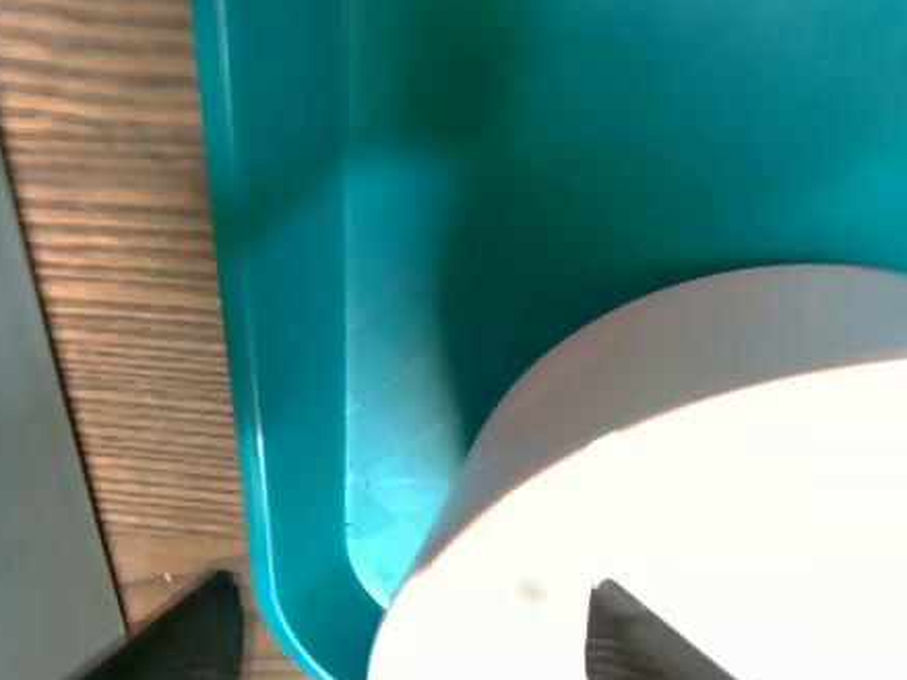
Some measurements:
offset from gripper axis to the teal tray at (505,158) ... right by 0.5 inches, then up by 2.2 inches
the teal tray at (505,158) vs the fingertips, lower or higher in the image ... higher
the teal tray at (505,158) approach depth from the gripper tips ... 1.3 inches
